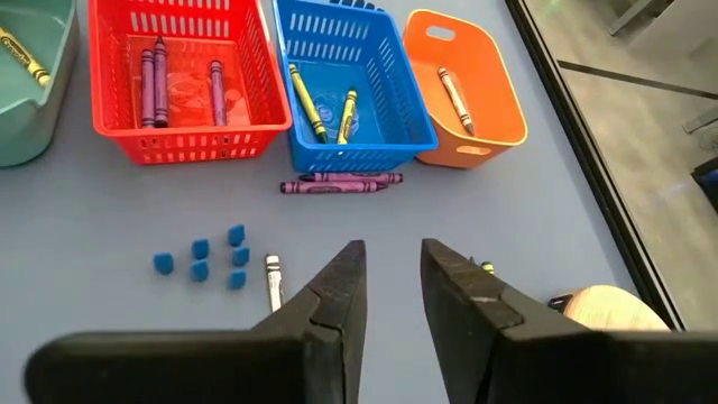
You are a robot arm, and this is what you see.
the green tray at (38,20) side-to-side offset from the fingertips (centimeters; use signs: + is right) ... -24.9
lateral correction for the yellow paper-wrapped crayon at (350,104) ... left
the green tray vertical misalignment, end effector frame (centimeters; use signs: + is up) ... 8.7
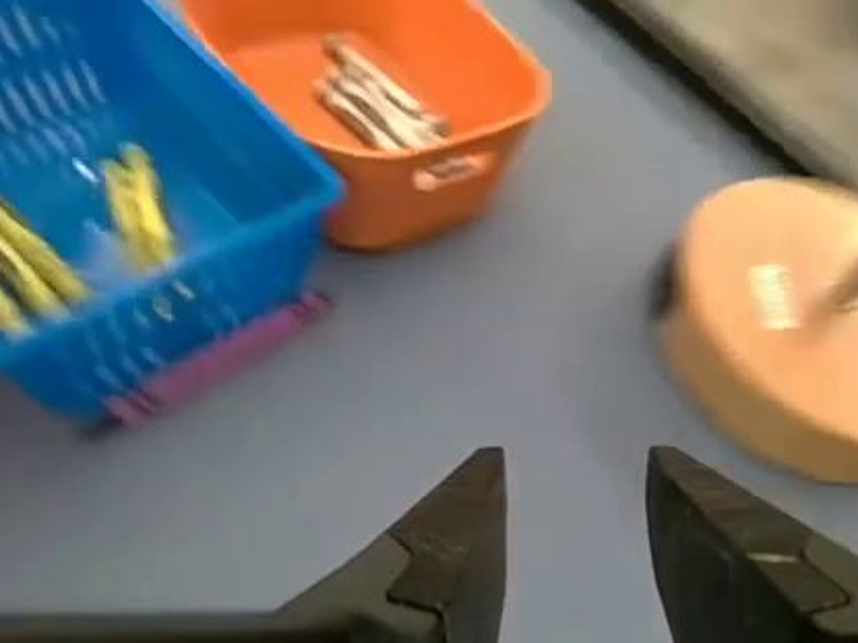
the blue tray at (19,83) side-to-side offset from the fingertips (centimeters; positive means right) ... -19.8
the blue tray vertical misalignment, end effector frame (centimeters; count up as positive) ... 7.0
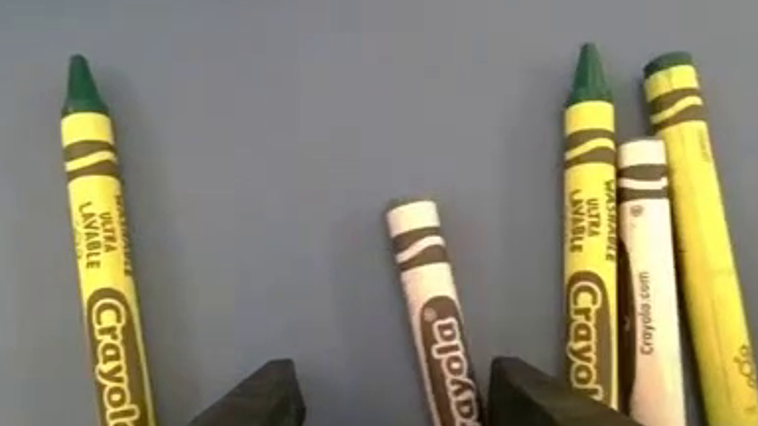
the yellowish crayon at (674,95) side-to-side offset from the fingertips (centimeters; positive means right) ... 5.2
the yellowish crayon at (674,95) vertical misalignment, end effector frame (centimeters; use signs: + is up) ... 4.8
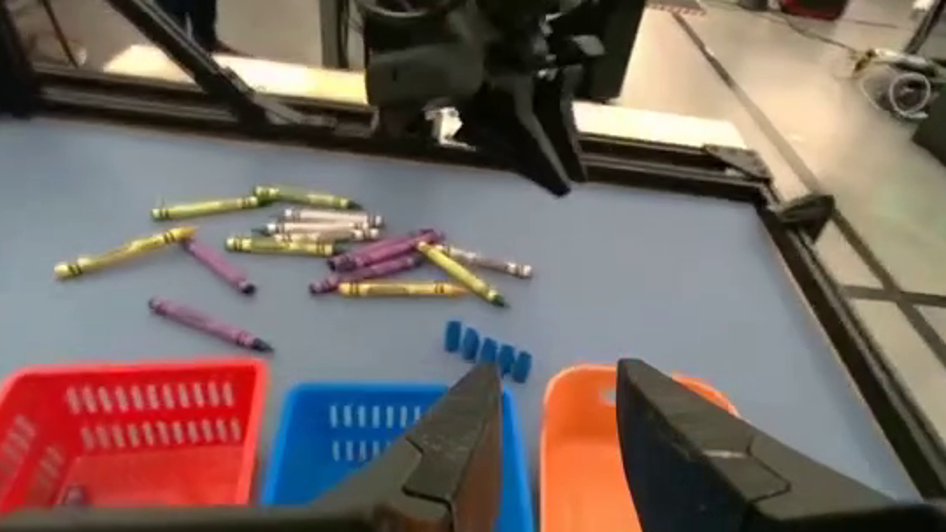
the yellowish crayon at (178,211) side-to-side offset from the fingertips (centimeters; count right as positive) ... -26.6
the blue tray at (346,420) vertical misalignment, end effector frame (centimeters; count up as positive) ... -10.4
